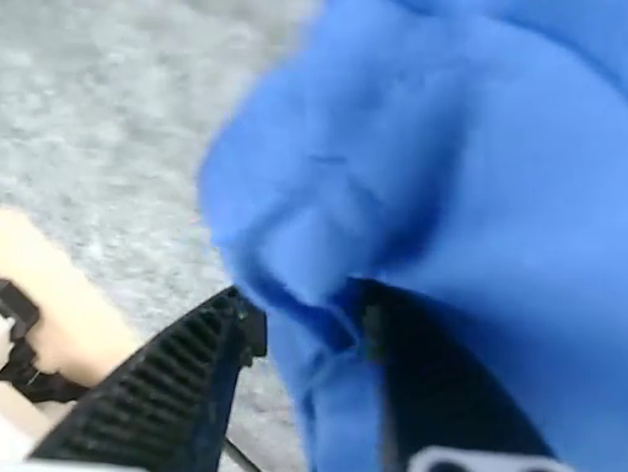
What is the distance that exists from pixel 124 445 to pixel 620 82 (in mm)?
88

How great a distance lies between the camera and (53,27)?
0.089 metres

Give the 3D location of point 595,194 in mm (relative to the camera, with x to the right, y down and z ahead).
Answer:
(43, -6, 86)

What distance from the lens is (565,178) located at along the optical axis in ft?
0.285

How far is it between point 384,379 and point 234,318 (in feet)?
0.116

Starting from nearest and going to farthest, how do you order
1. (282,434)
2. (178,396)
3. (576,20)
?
(576,20), (178,396), (282,434)

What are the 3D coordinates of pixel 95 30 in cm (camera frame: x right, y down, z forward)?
(-3.4, -3.2, 8.7)

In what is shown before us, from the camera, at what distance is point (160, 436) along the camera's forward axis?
88 millimetres

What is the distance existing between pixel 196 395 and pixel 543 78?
74 millimetres

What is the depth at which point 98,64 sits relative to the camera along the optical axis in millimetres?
91

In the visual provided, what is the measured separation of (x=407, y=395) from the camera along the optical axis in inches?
3.70

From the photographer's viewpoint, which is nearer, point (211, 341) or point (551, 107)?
point (551, 107)

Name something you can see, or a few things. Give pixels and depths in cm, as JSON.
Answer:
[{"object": "blue shirt", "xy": [504, 155], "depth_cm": 8.9}]

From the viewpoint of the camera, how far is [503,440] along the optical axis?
87 mm

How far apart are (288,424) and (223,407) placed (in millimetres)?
54

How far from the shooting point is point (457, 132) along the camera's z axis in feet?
0.290

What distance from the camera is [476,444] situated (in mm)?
86

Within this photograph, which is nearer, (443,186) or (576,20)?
(576,20)
